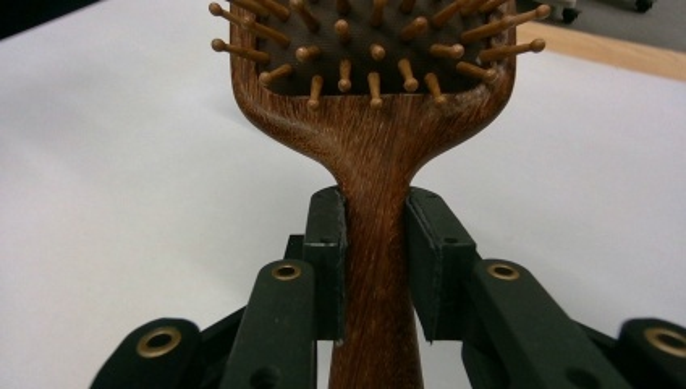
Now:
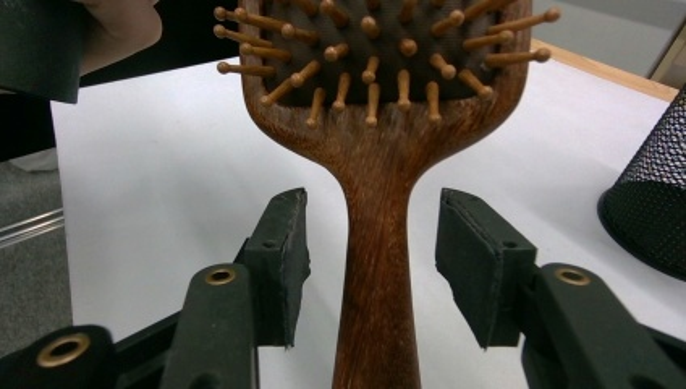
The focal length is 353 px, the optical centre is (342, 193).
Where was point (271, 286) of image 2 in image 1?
on the gripper
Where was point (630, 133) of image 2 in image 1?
hidden
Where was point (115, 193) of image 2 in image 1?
out of view
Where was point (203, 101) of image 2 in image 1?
out of view
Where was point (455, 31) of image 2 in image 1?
on the gripper
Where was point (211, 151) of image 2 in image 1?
out of view
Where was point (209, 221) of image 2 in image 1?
out of view
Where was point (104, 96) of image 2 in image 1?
out of view
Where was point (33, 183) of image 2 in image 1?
out of view
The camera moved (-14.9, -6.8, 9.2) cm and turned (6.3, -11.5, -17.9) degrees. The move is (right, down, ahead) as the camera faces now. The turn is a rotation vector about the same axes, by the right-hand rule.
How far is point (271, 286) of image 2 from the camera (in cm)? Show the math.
Match in image 1: it moves with the camera, so can't triangulate
Depth by eye ≈ 7.3 cm
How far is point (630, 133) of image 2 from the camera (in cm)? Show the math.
Match in image 1: hidden, so can't triangulate
Depth by eye ≈ 30.2 cm
